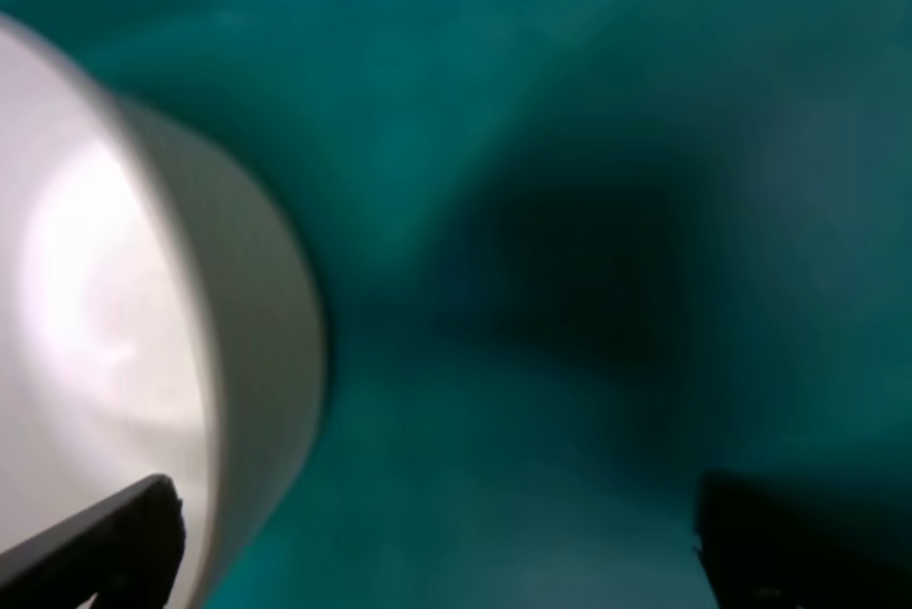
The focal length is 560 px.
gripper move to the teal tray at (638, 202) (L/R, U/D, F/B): Right by 0.035 meters, then up by 0.047 meters, then forward by 0.026 meters.
